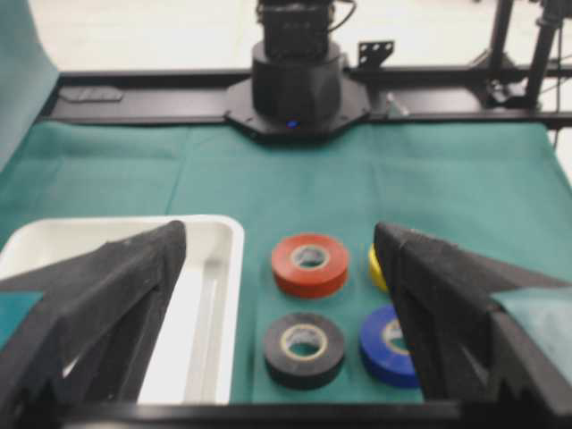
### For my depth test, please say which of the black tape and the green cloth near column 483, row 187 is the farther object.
the green cloth

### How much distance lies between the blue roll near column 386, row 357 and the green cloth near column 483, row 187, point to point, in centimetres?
30.6 centimetres

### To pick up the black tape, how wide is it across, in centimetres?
6.3 centimetres

